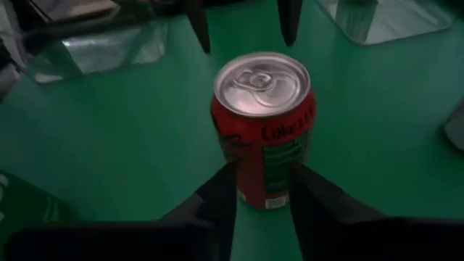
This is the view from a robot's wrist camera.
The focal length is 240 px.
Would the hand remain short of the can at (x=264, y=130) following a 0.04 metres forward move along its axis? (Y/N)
N
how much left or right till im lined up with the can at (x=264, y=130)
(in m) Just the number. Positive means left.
-0.006
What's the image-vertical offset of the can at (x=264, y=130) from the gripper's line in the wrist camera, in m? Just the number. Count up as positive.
0.012
